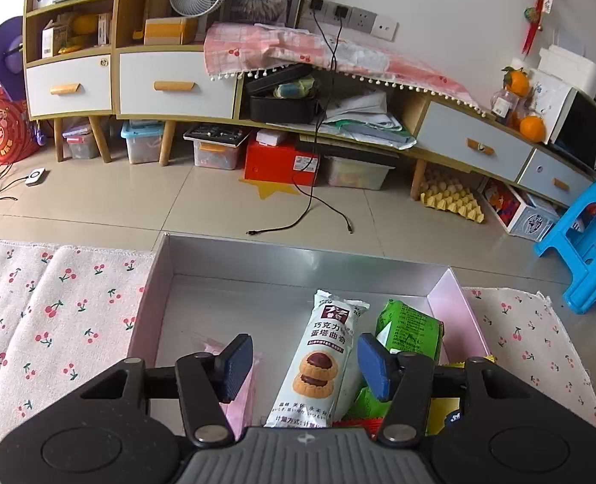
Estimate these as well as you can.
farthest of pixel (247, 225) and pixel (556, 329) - Pixel (247, 225)
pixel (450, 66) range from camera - 96.4 cm
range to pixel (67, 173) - 86.4 cm
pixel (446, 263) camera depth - 87.7 cm
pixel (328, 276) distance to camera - 26.4 cm
